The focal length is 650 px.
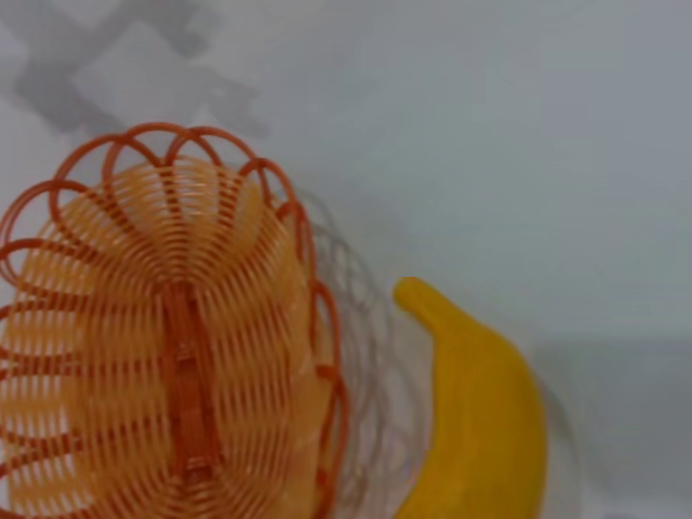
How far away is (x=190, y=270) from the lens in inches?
10.47

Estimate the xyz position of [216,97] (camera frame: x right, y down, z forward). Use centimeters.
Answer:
(-7.2, -8.6, 34.6)

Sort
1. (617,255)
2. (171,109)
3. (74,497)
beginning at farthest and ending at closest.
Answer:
(171,109) → (617,255) → (74,497)

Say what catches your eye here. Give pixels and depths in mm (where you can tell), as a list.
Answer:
- basket (163,358): 250 mm
- banana (481,423)

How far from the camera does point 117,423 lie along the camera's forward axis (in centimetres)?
23.5

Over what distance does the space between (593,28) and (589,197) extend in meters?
0.099

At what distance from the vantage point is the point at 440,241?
0.924 ft

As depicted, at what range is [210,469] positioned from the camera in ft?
0.742

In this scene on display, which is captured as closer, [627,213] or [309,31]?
[627,213]

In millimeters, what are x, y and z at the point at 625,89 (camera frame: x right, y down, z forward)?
(124, -78, 302)

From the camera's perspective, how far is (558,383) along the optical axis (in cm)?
24.2

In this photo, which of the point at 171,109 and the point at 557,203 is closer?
the point at 557,203

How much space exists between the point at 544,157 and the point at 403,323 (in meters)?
0.100

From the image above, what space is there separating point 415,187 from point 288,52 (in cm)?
11.5

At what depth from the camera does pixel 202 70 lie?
357 mm

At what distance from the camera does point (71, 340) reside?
0.817 ft

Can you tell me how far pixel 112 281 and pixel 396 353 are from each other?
4.61 inches

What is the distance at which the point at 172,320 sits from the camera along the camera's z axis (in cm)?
25.7
